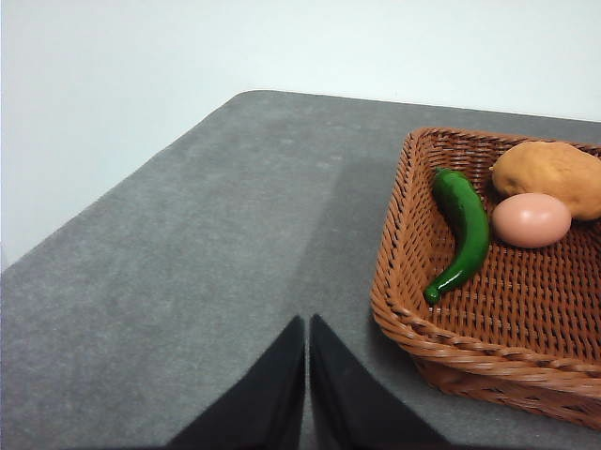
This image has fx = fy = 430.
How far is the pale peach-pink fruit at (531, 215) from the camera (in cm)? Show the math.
Actual size ≈ 4.4 cm
Edges: (531, 193), (531, 247)
Size in the image = 247 - 193 = 54 px
Distance from the camera = focal length * actual size / size in the image = 430 * 4.4 / 54 = 35.0 cm
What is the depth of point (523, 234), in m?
0.33
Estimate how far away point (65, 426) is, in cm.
21.5
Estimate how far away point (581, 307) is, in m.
0.29
